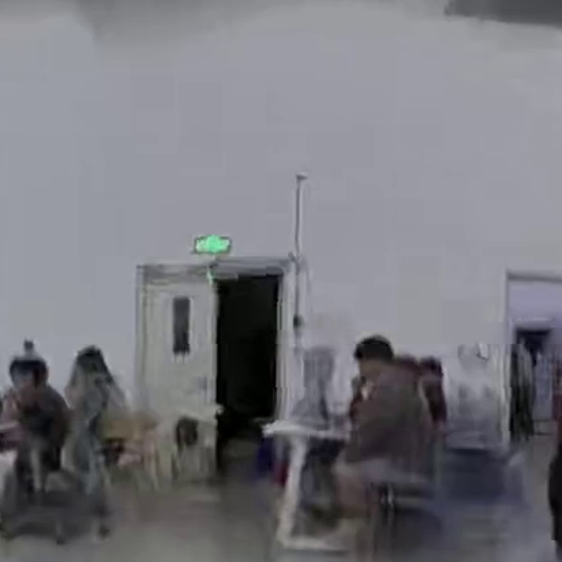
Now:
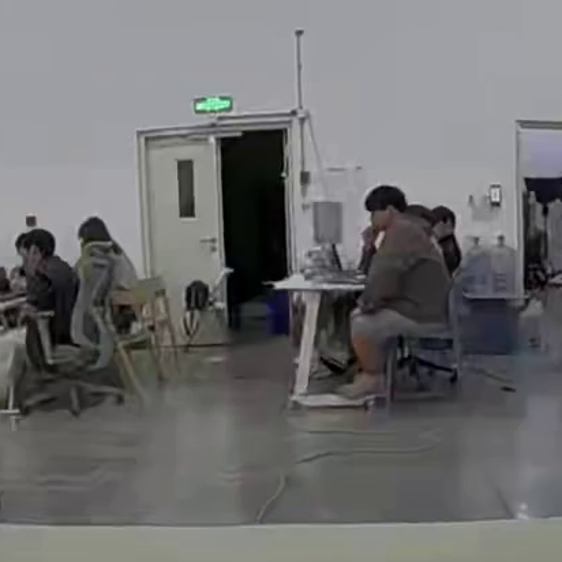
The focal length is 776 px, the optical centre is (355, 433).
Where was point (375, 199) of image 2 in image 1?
[364, 349]
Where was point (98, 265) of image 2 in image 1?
[91, 395]
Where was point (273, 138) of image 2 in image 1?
[268, 282]
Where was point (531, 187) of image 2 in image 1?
[520, 337]
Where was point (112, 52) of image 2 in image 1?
[118, 186]
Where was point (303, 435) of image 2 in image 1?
out of view
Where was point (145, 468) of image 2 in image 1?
out of view
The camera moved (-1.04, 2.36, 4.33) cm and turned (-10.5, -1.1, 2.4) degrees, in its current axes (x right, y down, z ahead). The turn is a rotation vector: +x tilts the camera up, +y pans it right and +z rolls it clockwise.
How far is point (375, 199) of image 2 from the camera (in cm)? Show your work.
Same point in image 1: (364, 349)
Lens distortion: too large to triangulate
Estimated depth: about 432.2 cm
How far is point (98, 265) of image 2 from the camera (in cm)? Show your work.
Same point in image 1: (91, 395)
Lens distortion: too large to triangulate
Estimated depth: about 461.2 cm
